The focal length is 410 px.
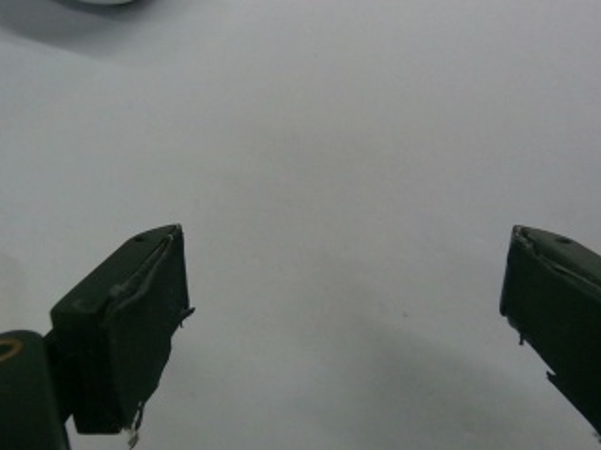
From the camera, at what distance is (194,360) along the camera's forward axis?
0.441 feet

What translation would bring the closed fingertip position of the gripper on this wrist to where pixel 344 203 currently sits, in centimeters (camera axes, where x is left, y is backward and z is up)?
(-0.7, -5.3, 1.5)

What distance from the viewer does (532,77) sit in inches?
8.02

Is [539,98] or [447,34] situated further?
[447,34]

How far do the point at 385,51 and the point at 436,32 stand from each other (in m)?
0.035

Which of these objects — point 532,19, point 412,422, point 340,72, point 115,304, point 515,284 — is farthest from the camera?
point 532,19

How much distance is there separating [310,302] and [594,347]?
0.090 m

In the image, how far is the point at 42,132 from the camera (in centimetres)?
18.6

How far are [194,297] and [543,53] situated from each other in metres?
0.215

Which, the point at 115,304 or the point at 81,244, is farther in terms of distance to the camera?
the point at 81,244

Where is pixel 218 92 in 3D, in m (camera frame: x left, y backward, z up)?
(0.039, -0.198, 0.064)

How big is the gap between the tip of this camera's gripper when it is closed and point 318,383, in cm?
4.8

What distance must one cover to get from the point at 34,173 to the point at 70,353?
139 millimetres

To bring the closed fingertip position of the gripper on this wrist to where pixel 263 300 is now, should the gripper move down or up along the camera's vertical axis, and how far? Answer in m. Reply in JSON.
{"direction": "down", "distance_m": 0.020}

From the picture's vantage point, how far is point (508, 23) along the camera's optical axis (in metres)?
0.228

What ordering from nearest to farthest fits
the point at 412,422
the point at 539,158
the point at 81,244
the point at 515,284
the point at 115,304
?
the point at 115,304, the point at 515,284, the point at 412,422, the point at 81,244, the point at 539,158

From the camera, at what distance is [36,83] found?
202 millimetres

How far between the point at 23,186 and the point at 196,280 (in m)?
0.088

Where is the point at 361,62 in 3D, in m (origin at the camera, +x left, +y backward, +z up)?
(-0.032, -0.209, 0.084)

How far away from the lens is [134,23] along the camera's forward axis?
227 mm

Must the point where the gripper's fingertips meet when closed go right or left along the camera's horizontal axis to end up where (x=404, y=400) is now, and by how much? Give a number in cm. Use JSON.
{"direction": "right", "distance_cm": 2.2}

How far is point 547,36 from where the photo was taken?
0.725ft

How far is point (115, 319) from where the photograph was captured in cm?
6.6

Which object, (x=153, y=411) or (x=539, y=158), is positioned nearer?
(x=153, y=411)

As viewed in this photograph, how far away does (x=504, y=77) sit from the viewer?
0.204 metres

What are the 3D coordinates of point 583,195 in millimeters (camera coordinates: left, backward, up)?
(-118, -166, 12)
